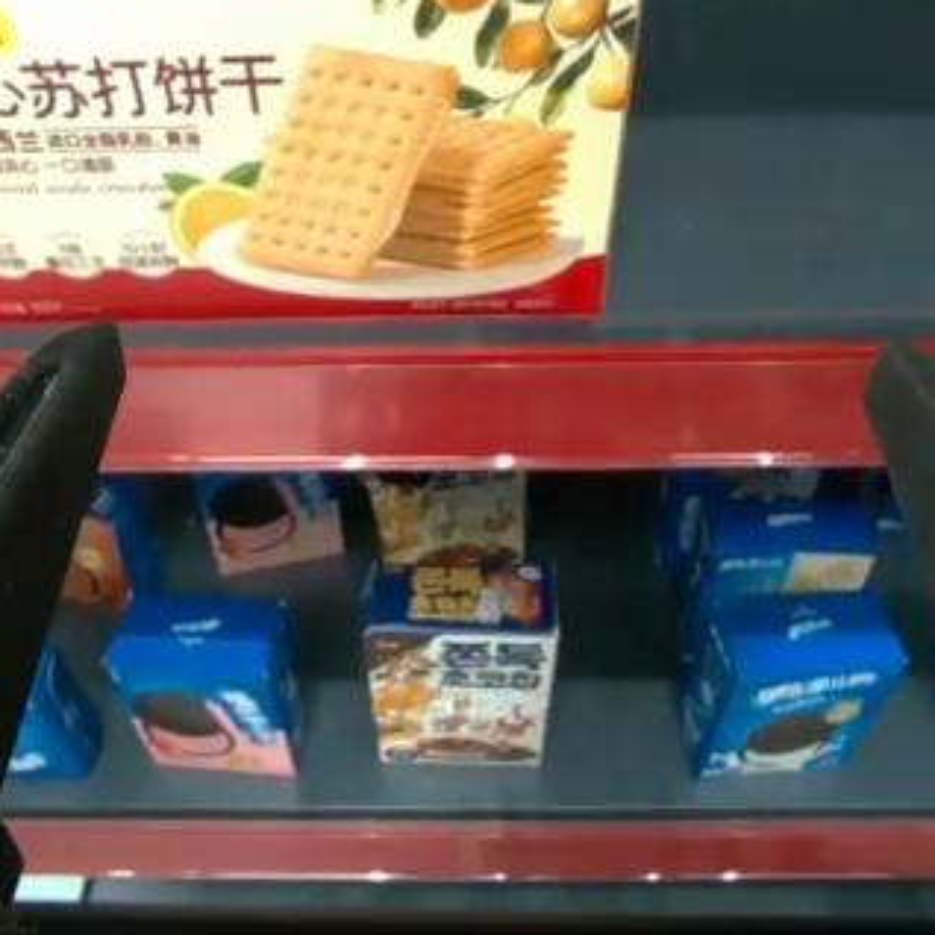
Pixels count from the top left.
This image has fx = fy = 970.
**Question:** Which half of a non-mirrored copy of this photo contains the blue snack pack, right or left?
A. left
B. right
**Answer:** B. right

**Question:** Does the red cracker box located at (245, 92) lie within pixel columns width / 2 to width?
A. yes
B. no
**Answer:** B. no

